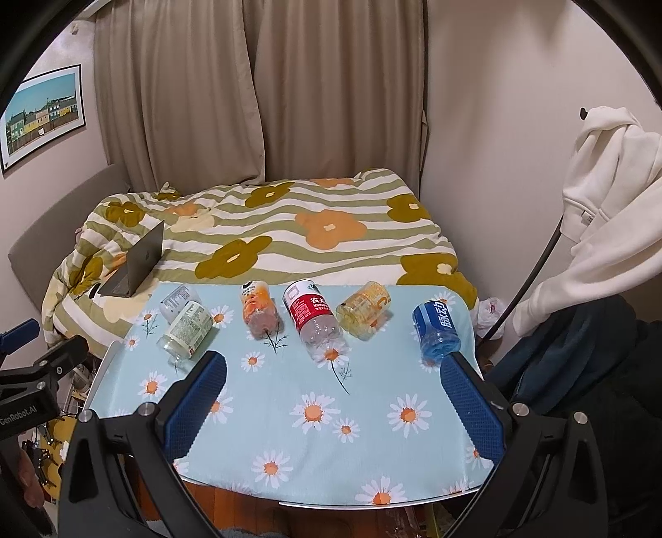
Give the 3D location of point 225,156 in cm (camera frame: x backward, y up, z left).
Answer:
(-133.7, 77.7, 65.6)

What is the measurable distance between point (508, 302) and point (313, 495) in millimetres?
821

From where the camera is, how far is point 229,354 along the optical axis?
39.8cm

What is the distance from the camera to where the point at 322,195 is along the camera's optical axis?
1.24m

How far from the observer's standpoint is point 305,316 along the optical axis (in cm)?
38.6

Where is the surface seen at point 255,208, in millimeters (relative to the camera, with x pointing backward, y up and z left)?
(-1203, 369, 379)

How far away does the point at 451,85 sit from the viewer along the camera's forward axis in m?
0.85

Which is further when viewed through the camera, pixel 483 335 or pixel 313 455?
pixel 483 335

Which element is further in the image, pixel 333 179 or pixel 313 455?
pixel 333 179

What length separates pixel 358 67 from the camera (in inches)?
42.92

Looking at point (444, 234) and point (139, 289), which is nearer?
point (139, 289)

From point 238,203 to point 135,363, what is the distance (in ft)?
3.50

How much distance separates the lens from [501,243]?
2.465ft

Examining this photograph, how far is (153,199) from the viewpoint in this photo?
1.34 m

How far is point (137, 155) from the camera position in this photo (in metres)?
1.21

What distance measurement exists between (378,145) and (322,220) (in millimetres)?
828

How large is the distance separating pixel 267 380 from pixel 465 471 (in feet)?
1.06

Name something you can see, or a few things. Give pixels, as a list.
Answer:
- white hoodie (599, 198)
